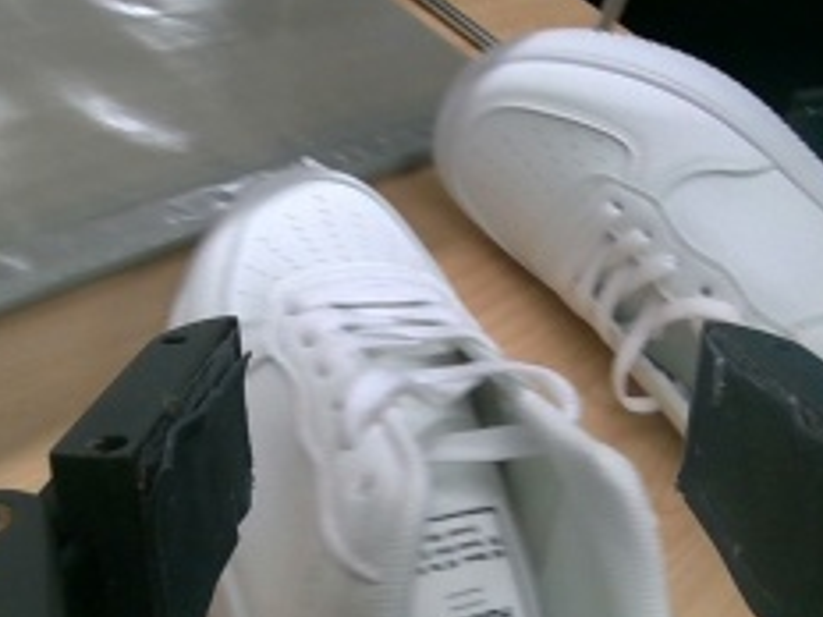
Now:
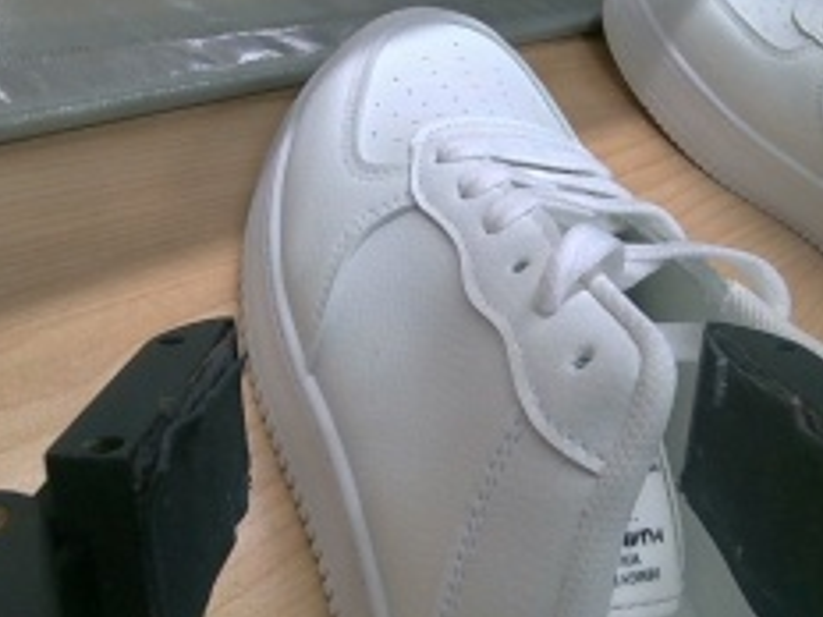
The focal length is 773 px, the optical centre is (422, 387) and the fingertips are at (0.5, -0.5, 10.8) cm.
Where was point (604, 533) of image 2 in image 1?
out of view
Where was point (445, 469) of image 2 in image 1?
[289, 585]
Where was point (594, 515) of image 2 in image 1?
out of view
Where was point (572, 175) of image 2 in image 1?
[410, 307]
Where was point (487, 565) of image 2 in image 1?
out of view
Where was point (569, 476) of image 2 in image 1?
[356, 586]
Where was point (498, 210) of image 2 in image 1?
[329, 356]
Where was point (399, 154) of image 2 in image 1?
[259, 310]
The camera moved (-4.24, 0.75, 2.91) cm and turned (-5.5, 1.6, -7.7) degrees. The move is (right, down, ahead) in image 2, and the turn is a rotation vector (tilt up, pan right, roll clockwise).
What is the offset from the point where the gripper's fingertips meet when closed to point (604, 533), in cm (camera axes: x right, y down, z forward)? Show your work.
In image 1: out of view, so can't triangulate
Depth by eye: about 11.3 cm
Right of the camera = (x - centre x) * depth / focal length = (604 - 422) * 11.3 / 773 = 2.7 cm
Down from the camera = (y - centre y) * depth / focal length = (533 - 387) * 11.3 / 773 = 2.1 cm
From the fingertips = (right, down, depth) - fingertips = (2.7, 2.1, 11.3) - (0.5, -0.5, 10.8) = (2.2, 2.6, 0.5) cm
If I closed now, would that point be between the fingertips? no
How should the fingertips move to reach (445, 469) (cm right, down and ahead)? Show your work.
In image 1: (289, 585)
Lens distortion: small
Without the rotation = (289, 585) rotated by (5.5, -1.6, 7.7) degrees = (249, 488)
Disparity in x = 249 - 445 = -196 px
Pixels from centre = 249 - 422 = -173 px
Depth = (focal length * move right - pixels from centre * move ahead) / disparity = (773 * (-4.24) - (-173) * 2.91) / (-196) = (-3277.52 - (-503.43)) / (-196) = -2774.09 / (-196) = 14.2 cm
Right of the camera = (x - centre x) * depth / focal length = (445 - 422) * 14.2 / 773 = 0.4 cm
Down from the camera = (y - centre y) * depth / focal length = (469 - 387) * 14.2 / 773 = 1.5 cm
From the fingertips = (right, down, depth) - fingertips = (0.4, 1.5, 14.2) - (0.5, -0.5, 10.8) = (-0.1, 2.0, 3.4) cm
If I closed now, would that point be between the fingertips? no
